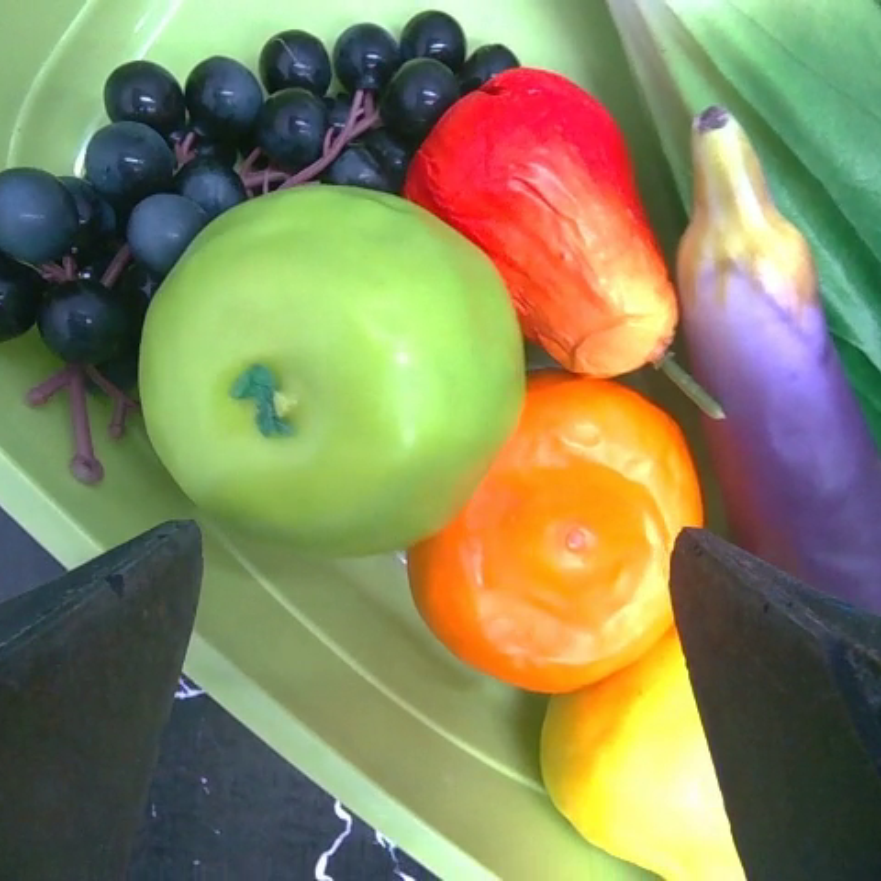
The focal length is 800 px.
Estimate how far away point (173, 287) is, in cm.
14.4
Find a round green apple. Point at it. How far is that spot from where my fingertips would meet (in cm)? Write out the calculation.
Where the fingertips would meet: at (431, 543), depth ≈ 14.9 cm
Round green apple: at (331, 347), depth ≈ 13.2 cm
Ahead = object depth - fingertip depth = 13.2 - 14.9 = -1.7 cm
Right of the fingertips ≈ -1.6 cm
Down from the fingertips ≈ -3.4 cm
Distance = sqrt(ahead^2 + right^2 + down^2) = sqrt((-1.7)^2 + (-1.6)^2 + (-3.4)^2) = 4.1 cm
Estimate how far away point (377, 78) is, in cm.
19.8
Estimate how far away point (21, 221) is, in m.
0.16
